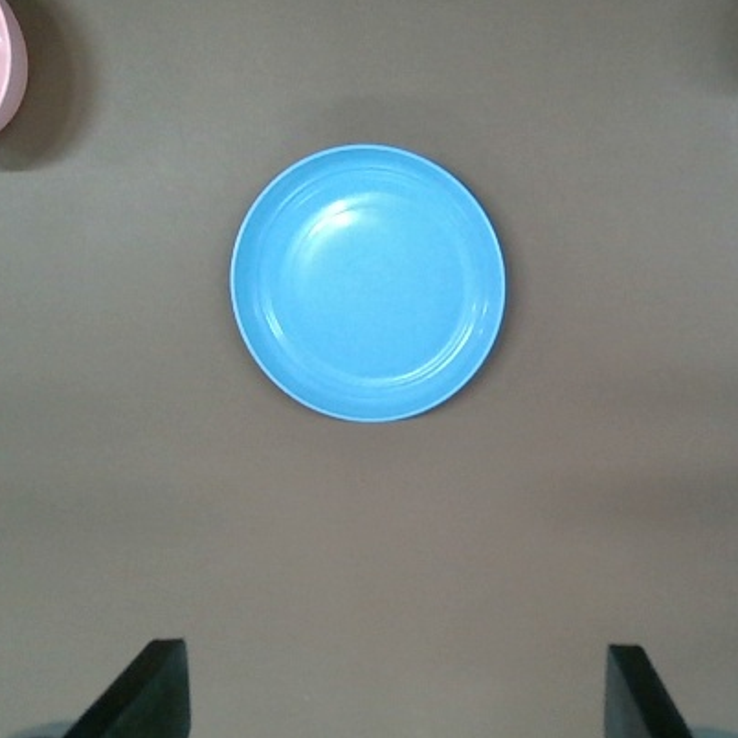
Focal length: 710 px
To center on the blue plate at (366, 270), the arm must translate left.
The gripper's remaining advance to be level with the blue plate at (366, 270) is 37.9 centimetres.
